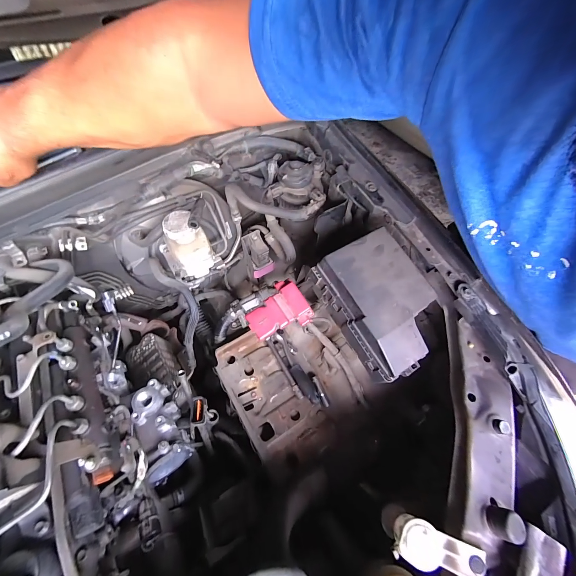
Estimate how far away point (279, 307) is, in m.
0.440
